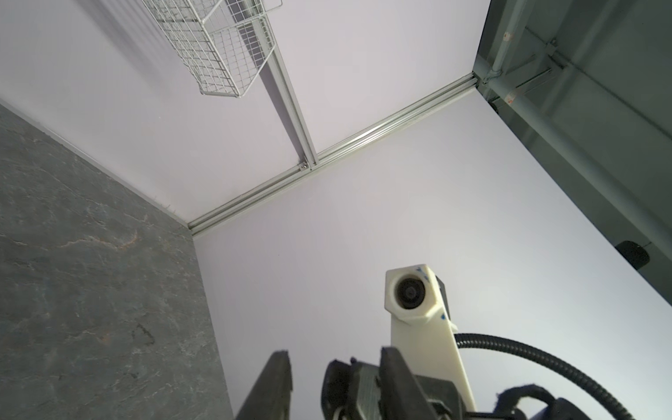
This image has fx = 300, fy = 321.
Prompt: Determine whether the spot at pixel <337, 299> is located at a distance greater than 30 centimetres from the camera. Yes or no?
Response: yes

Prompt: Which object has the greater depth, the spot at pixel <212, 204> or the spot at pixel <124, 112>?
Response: the spot at pixel <212, 204>

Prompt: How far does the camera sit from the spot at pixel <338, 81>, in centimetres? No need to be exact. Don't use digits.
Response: seventy centimetres

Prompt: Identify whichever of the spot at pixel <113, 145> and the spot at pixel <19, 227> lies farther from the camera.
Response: the spot at pixel <113, 145>

